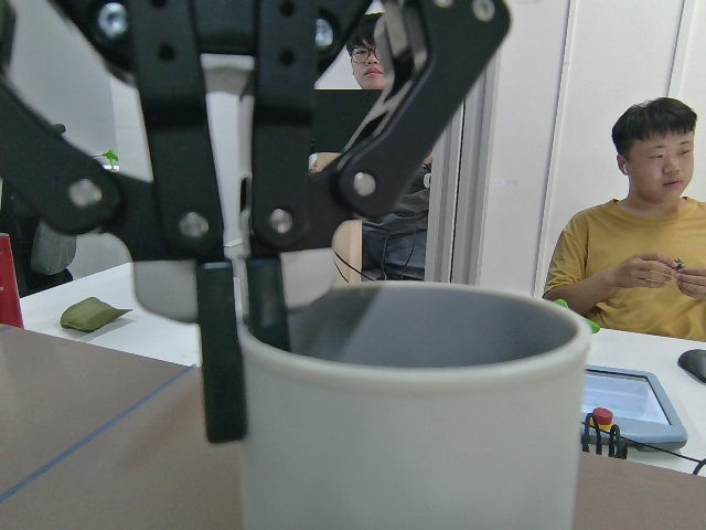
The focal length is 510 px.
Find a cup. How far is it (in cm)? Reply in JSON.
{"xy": [420, 407], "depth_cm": 8.6}
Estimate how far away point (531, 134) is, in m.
2.284
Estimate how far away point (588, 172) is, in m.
2.259
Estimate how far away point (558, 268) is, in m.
1.537
